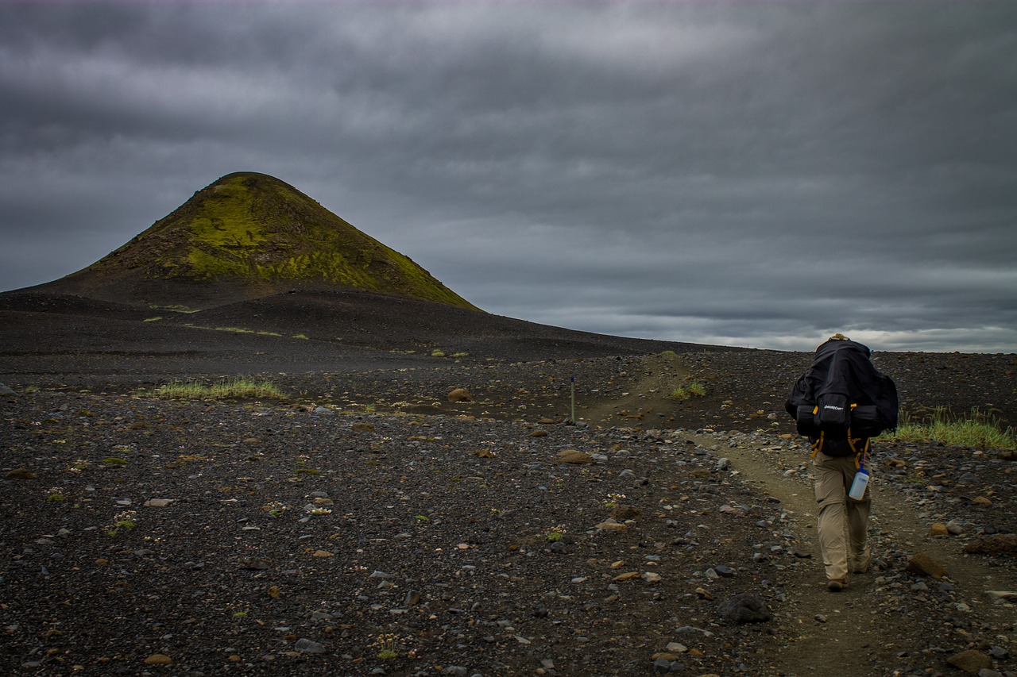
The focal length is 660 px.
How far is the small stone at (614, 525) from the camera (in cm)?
612.7
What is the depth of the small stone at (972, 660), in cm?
364.5
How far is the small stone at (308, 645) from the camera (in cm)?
387.9
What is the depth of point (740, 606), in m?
4.398
